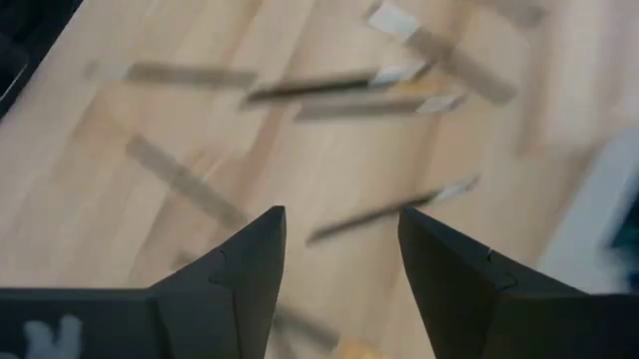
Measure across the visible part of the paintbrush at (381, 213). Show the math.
True span ≈ 14.5 cm
Edges: (309, 238), (477, 181)
Span in the image = √((477 - 309)² + (238 - 181)²) = 177 px
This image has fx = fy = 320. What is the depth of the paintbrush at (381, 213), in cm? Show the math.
Distance from the camera = focal length · true span / span in the image = 320 · 14.5 / 177 = 26.2 cm
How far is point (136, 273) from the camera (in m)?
0.233
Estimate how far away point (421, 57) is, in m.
0.292
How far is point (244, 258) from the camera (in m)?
0.068
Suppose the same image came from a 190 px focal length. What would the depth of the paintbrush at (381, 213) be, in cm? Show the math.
Distance from the camera = focal length · true span / span in the image = 190 · 14.5 / 177 = 15.6 cm
